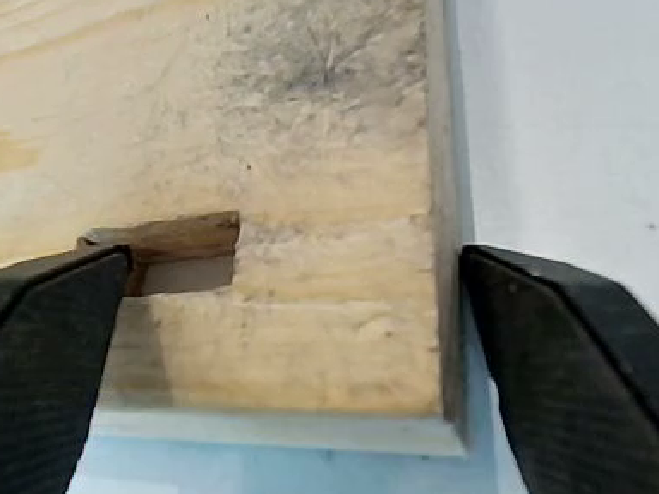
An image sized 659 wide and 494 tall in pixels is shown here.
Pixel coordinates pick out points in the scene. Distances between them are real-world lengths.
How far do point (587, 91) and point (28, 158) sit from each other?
12.6 cm

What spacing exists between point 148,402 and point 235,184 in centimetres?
4.1

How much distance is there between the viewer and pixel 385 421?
0.248 feet

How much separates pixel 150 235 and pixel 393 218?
0.049 metres

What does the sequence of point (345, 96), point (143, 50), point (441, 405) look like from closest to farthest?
point (441, 405) < point (345, 96) < point (143, 50)

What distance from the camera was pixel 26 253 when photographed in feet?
0.355

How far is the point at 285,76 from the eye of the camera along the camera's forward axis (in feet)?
0.334

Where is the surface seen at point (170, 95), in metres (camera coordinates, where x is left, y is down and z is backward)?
(0.035, -0.034, -0.111)

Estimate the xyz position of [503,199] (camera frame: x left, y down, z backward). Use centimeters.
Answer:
(-3.5, -1.0, -10.6)

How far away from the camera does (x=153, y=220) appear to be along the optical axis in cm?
10.0

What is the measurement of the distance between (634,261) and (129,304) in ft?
0.294

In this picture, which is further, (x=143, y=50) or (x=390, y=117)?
(x=143, y=50)

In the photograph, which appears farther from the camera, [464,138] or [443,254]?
[464,138]

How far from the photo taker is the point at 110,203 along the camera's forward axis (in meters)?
0.105

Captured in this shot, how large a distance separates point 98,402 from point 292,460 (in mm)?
38

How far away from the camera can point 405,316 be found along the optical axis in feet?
0.252

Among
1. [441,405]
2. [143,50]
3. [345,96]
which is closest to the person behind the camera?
[441,405]

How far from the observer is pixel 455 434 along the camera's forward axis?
3.05 inches

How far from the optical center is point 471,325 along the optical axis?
0.302 feet

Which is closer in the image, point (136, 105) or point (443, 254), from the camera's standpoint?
point (443, 254)

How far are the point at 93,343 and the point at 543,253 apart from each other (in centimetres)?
8.1

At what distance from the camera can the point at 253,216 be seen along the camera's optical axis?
92 mm

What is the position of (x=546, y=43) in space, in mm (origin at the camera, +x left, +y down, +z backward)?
(-46, -44, -114)
